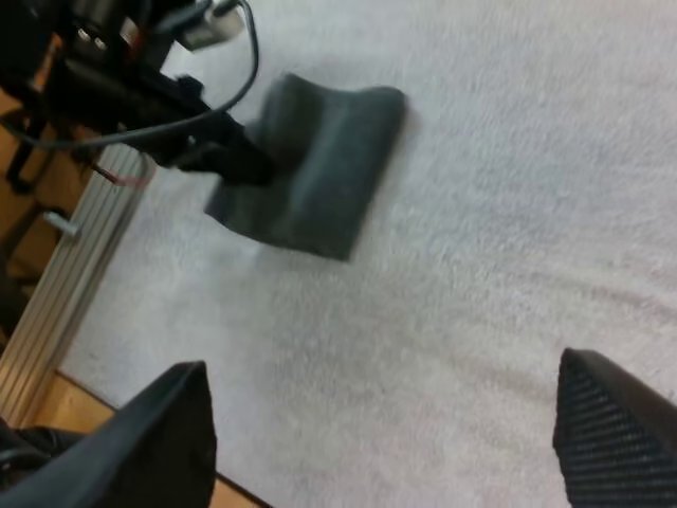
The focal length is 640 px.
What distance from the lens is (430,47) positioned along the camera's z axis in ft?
1.822

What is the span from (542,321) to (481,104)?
0.186m

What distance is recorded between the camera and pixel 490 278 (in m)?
0.443

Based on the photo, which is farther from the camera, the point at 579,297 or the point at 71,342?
the point at 71,342

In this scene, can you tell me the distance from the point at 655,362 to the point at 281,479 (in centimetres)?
26.7

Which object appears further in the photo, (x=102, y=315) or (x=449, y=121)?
(x=102, y=315)

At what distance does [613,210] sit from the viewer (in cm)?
41.6

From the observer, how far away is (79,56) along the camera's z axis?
0.419m

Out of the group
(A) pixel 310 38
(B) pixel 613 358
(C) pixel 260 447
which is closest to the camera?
(B) pixel 613 358

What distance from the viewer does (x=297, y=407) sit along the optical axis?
48.9 cm

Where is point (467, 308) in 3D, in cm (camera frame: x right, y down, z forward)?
(8.3, 3.1, 44.4)

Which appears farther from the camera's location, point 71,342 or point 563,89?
point 71,342

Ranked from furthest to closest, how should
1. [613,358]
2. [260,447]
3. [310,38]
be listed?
[310,38] → [260,447] → [613,358]

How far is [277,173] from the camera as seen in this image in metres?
0.572

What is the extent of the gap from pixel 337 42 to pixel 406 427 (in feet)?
1.232

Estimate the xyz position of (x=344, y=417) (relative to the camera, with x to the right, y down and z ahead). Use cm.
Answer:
(-0.1, 11.1, 46.4)

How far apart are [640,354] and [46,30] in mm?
406

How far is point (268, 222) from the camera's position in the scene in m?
0.567

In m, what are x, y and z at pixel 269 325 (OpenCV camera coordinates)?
(-0.064, 0.051, 0.534)

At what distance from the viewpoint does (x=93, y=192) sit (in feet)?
2.428

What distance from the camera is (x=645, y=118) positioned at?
429 mm

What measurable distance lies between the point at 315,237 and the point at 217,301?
4.52 inches

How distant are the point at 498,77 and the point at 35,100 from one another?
333mm
